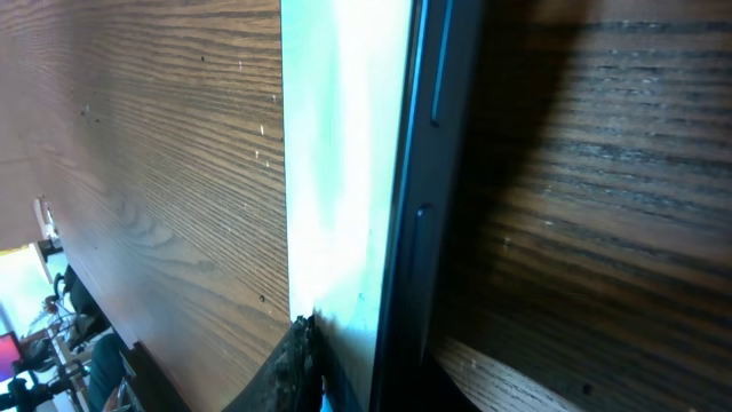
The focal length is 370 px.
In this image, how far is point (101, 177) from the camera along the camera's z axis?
1.052 feet

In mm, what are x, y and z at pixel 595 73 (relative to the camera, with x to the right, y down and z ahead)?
(38, -21, 60)

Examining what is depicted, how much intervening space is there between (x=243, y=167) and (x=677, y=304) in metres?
0.135

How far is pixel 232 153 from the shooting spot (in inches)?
5.88

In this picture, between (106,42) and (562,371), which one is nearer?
(562,371)

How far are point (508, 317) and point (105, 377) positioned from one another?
2288 mm

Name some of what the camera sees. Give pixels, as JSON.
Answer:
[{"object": "phone", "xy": [342, 172]}]

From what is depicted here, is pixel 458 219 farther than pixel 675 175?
Yes

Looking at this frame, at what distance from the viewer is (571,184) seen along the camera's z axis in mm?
68

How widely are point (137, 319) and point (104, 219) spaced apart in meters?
0.118

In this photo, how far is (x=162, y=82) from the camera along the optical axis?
0.175m

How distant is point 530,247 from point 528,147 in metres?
0.021

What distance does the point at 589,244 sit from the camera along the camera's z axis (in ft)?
0.225

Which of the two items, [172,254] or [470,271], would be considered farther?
[172,254]

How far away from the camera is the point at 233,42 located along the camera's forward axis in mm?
126

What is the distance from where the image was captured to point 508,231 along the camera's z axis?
79mm

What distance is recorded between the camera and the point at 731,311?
5.8 centimetres

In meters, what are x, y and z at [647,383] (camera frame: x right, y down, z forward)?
(0.053, 0.034, 0.069)
